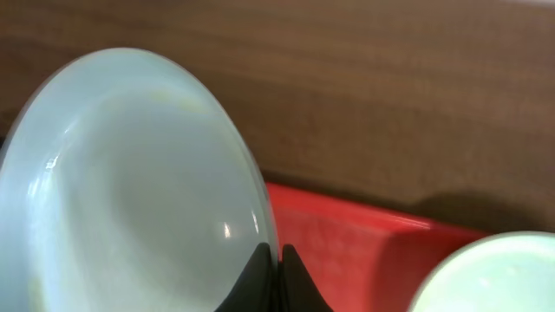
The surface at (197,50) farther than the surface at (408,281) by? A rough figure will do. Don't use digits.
Seven centimetres.
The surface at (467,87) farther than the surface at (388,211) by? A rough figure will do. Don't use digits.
Four centimetres.
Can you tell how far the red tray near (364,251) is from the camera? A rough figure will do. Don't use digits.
Twenty-three centimetres.
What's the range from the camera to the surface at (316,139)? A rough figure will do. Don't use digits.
Twenty-six centimetres.
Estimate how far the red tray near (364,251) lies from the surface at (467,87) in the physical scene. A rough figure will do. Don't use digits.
Nineteen centimetres.
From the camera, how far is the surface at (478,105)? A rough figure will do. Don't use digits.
Twenty-seven centimetres.
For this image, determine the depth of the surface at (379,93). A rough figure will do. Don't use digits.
Twenty-seven centimetres.
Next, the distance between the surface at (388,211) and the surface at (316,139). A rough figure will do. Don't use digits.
Nine centimetres.
